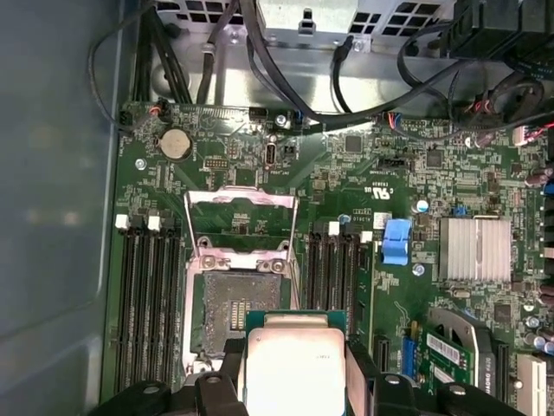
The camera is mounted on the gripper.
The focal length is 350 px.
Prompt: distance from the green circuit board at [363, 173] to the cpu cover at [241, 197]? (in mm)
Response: I get 86 mm.

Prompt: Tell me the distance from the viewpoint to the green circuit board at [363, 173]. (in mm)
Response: The camera is 240 mm from the green circuit board at [363, 173].

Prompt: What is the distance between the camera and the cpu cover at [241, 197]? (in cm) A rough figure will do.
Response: About 23 cm from the camera.

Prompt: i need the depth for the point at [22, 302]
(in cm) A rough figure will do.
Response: Looks like 15 cm.

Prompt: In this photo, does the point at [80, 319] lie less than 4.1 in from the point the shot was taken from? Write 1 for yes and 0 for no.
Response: 0

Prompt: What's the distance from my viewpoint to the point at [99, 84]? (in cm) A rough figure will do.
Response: 21 cm, roughly.

